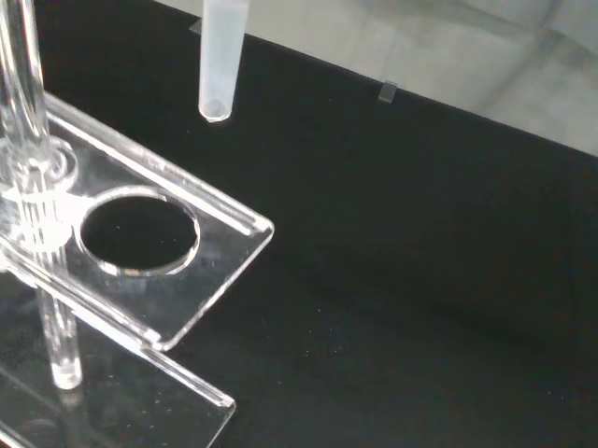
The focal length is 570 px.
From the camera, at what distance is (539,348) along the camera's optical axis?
1.550ft

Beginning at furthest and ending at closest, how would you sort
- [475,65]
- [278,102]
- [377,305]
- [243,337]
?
1. [475,65]
2. [278,102]
3. [377,305]
4. [243,337]

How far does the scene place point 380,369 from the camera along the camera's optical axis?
42.5 cm

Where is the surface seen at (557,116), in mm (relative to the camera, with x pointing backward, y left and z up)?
(-1029, -457, 195)

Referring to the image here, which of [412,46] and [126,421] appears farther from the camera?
[412,46]

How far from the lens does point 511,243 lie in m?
0.558

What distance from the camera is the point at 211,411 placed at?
0.372m

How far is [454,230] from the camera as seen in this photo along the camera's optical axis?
21.77 inches

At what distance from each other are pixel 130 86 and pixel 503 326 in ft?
1.418

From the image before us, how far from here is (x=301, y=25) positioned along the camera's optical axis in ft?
3.430

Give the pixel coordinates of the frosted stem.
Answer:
(222, 55)

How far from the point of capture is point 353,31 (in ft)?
3.351

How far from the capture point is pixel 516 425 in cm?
41.8

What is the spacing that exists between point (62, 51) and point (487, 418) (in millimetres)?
545

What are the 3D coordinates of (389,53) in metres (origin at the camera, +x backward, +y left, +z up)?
(-1.031, -0.158, 0.309)

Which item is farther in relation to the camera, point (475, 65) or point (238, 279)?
point (475, 65)

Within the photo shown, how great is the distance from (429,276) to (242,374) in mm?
195

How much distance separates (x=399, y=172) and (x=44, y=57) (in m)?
0.389
